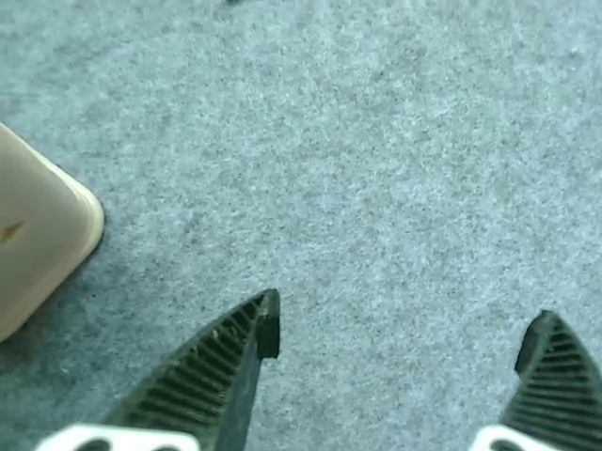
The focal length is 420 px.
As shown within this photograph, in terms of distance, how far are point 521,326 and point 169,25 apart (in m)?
0.215

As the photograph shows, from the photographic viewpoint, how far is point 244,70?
205 mm

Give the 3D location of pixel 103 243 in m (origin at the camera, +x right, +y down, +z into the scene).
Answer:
(-0.086, 0.007, 0.175)

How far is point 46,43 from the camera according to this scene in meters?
0.197

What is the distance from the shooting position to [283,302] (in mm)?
177

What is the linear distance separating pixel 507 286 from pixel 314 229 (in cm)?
9.1

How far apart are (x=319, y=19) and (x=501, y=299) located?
0.163 metres

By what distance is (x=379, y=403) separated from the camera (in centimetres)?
17.2

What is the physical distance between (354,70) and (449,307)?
0.123 metres

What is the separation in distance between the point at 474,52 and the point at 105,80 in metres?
0.184

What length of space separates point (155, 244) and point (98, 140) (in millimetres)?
54

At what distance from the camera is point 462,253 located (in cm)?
19.5

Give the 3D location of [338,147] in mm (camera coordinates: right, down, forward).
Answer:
(11, -37, 200)

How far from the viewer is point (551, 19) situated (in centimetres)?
23.8

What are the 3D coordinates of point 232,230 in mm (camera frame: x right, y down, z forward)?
(-35, 2, 183)

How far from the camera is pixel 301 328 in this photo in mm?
176

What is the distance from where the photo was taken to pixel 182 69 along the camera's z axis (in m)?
0.201

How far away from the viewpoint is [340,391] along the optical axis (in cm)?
17.1
